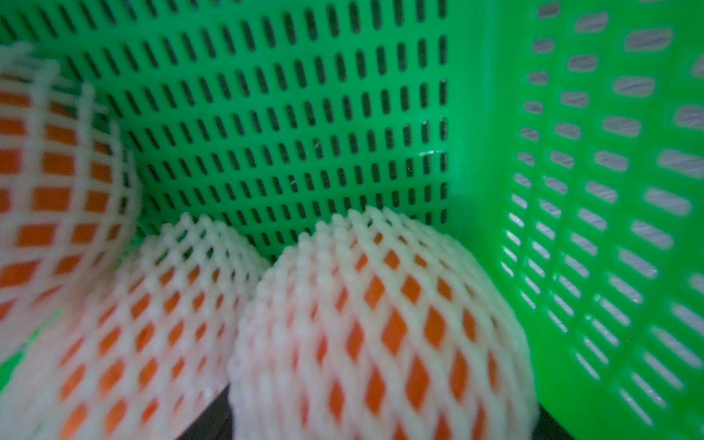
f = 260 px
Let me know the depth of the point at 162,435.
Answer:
around 7.6 centimeters
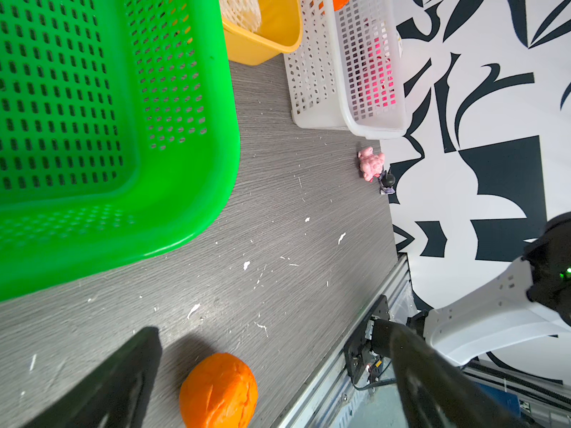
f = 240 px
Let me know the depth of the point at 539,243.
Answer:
around 28.8 centimeters
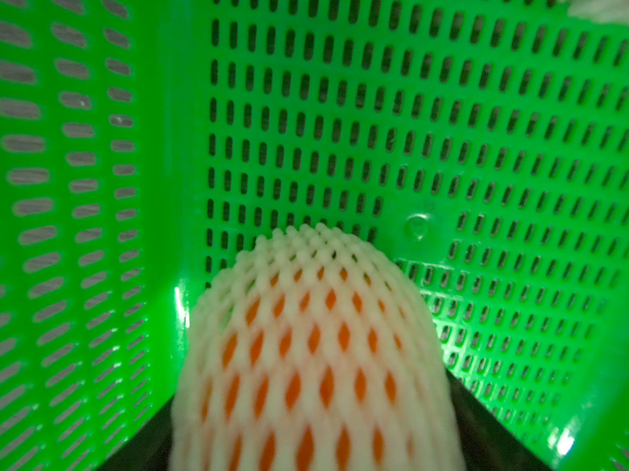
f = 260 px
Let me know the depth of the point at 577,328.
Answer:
around 10.8 centimeters
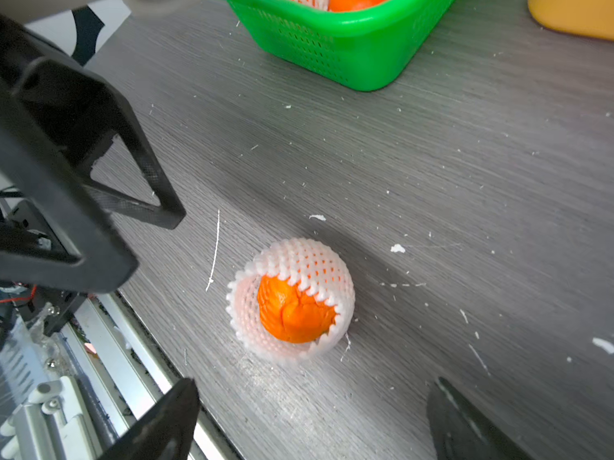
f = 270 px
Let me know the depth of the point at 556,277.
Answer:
around 18.0 centimeters
